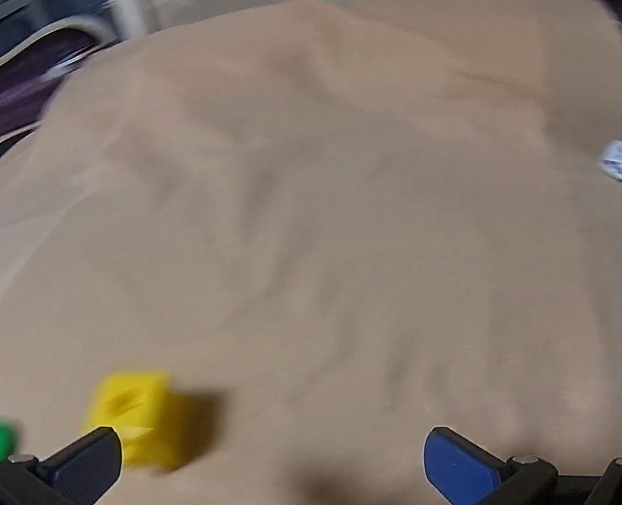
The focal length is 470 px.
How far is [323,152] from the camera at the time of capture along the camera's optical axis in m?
0.43

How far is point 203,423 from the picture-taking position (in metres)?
0.23

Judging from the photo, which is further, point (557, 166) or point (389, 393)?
point (557, 166)

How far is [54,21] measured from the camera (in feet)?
5.82

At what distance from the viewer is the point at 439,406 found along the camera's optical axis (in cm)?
21.9

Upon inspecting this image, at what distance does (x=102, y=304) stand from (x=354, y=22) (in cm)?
43.3

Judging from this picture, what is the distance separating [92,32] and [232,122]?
1.73 metres

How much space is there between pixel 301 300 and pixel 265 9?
0.47m

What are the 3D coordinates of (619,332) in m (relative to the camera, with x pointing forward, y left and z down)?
(0.240, -0.190, 0.042)

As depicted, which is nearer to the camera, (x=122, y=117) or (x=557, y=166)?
(x=557, y=166)

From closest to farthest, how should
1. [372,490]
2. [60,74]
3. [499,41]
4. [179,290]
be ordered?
[372,490] → [179,290] → [499,41] → [60,74]

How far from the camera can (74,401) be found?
0.26 m

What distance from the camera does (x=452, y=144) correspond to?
0.44m

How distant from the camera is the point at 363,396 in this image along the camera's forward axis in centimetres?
22.8

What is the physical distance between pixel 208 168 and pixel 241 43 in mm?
219

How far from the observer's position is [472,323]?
0.840 feet

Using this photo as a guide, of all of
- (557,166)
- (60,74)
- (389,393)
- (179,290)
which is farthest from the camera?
(60,74)

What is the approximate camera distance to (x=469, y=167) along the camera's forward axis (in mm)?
398

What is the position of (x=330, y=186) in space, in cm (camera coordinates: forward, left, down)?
(37.8, -1.6, -5.3)

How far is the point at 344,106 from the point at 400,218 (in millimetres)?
220

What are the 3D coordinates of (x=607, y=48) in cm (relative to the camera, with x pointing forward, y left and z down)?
(42.2, -33.6, -24.3)

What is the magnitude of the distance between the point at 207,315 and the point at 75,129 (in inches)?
18.24
